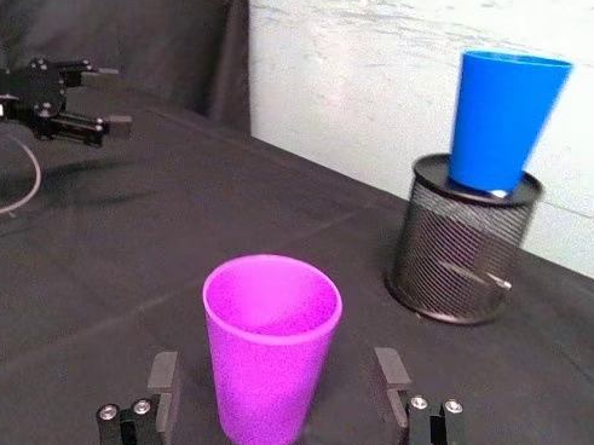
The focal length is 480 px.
- Which of the two, the purple cup at <270, 356> or the blue cup at <503, 122>, is further from the camera?
= blue cup
- How far should the jaws open to grab the purple cup at <270, 356> (inches)? Leave out the unit.
= 2.1
- In the real world, how long is the purple cup at <270, 356> (inches)? Leave out the unit.
= 3.7
